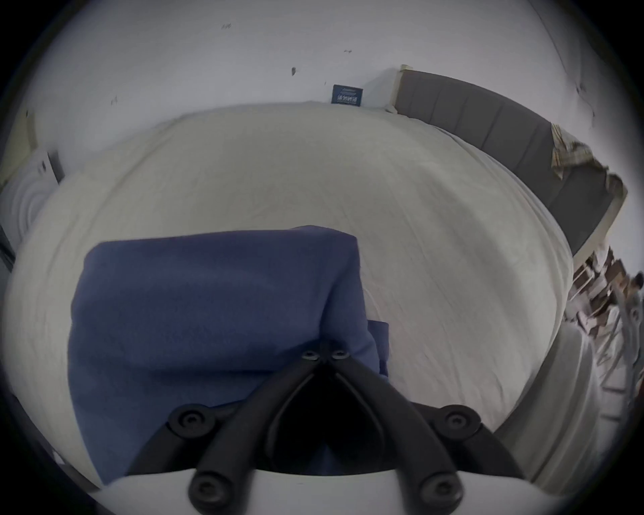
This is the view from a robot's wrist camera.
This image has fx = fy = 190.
The actual distance between the point at [234, 288] and the point at [297, 363] is close to 5.5 centimetres.
The actual distance between the point at [278, 140] and the point at [408, 115] is close to 86.5 centimetres.
The actual distance between the point at [463, 316] and the point at [454, 346] is close to 3.2 centimetres.
The point at [234, 288] sits 10.3 centimetres from the camera.
